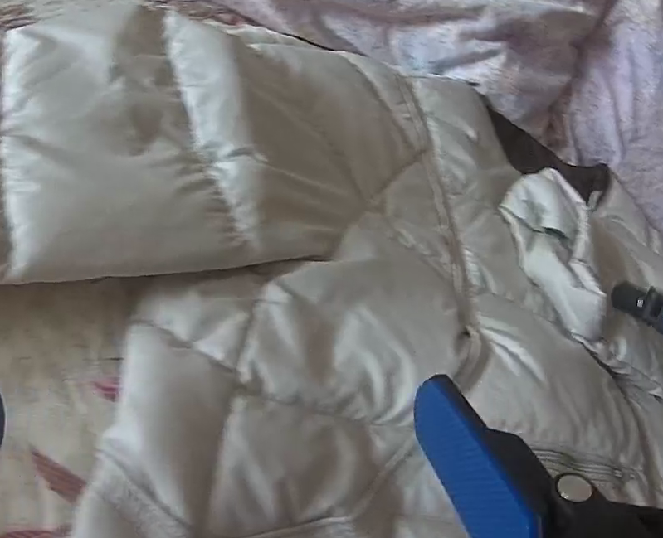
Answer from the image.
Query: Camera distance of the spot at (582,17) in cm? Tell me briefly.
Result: 43.7 centimeters, roughly.
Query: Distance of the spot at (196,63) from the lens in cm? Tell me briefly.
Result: Looks like 24.8 centimeters.
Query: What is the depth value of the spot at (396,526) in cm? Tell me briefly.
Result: The camera is 16.9 centimeters from the spot at (396,526).
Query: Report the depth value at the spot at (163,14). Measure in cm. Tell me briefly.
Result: Roughly 26.6 centimeters from the viewpoint.
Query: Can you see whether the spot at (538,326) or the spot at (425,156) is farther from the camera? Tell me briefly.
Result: the spot at (425,156)
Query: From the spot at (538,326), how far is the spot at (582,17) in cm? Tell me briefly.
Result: Around 36.7 centimeters.
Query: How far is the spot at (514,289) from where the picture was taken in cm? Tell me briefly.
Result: About 29.3 centimeters.
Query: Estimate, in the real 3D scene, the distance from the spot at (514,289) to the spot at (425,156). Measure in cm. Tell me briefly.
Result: Best guess: 11.8 centimeters.
